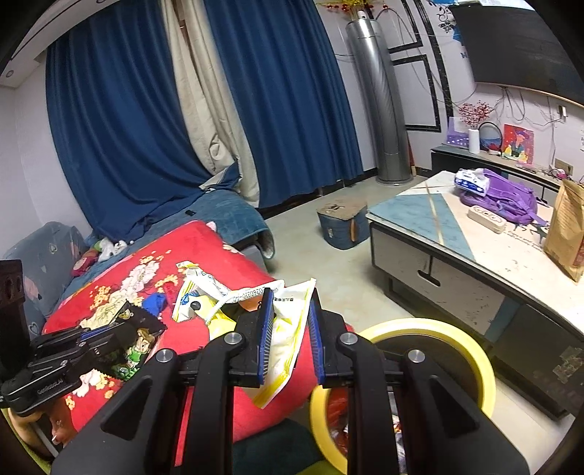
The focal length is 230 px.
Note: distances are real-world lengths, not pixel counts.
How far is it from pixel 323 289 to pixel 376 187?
4.746 feet

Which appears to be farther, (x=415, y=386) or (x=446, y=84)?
(x=446, y=84)

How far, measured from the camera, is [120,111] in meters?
1.156

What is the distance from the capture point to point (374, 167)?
2.367 meters

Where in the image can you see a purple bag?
(500, 197)

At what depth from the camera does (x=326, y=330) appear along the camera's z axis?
85mm

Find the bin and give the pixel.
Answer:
[420,329]

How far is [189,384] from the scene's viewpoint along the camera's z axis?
0.064 meters

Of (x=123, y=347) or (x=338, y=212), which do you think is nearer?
(x=123, y=347)

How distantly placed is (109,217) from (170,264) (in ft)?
4.262

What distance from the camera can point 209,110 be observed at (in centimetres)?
145.6

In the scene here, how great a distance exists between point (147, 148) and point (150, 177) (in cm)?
23.3

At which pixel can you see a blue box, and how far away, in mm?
[343,223], 1300 mm

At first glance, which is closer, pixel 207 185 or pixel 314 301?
pixel 314 301

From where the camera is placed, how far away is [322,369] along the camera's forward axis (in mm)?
66

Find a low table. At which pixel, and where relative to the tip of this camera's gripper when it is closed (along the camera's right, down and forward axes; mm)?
(475, 241), offset (567, -32, 386)

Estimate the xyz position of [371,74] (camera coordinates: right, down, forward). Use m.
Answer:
(0.777, -1.588, 1.607)

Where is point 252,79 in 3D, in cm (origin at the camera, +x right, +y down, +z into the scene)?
(-31.8, -134.5, 151.1)

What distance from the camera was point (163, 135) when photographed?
1.418m

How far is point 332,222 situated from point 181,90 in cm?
148.0

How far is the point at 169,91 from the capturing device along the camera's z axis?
1.256 metres
